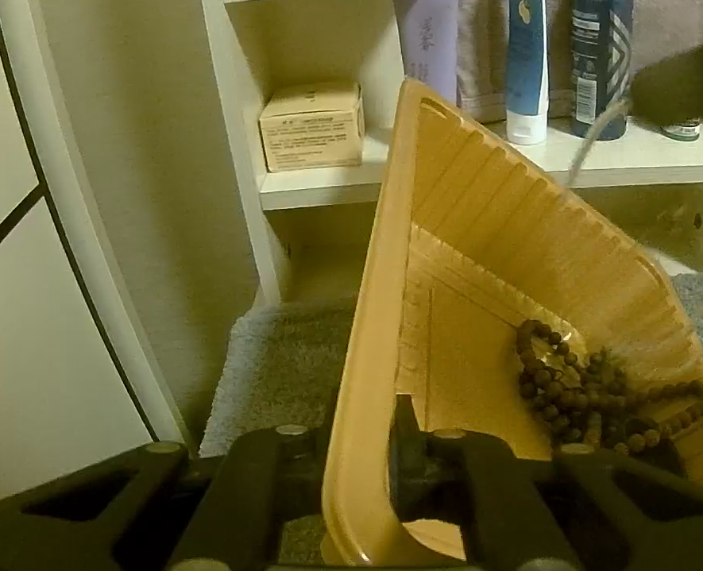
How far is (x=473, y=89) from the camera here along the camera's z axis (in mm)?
386

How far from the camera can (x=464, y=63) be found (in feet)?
1.237

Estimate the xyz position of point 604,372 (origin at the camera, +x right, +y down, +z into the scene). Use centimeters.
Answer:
(14.4, 5.1, 31.2)

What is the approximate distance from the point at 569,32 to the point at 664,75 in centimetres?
25.4

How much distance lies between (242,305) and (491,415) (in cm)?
33.5

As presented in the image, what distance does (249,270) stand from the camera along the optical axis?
20.37 inches

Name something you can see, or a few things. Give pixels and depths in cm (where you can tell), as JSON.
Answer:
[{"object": "white shelf", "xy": [669, 156], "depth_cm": 34.6}, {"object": "thin silvery chain", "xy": [578, 162]}, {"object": "brown bead necklace", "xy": [589, 394]}, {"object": "dark blue spray bottle", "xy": [601, 28], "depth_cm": 32.6}, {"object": "orange ribbed tray", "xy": [518, 227], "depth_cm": 33.1}]

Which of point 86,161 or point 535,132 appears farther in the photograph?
point 86,161

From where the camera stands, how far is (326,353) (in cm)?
36.2

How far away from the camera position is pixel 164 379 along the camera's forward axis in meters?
0.574

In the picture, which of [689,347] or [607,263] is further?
[607,263]

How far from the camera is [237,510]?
2.89 inches

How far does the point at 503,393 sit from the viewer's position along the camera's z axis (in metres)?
0.269

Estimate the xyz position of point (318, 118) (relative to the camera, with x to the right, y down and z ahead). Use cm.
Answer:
(-2.1, -10.4, 35.7)

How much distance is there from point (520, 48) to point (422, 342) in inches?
8.24

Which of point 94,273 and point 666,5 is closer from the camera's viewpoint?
point 666,5

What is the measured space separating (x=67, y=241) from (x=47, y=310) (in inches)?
2.47

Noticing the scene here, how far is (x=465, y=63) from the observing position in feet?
1.237
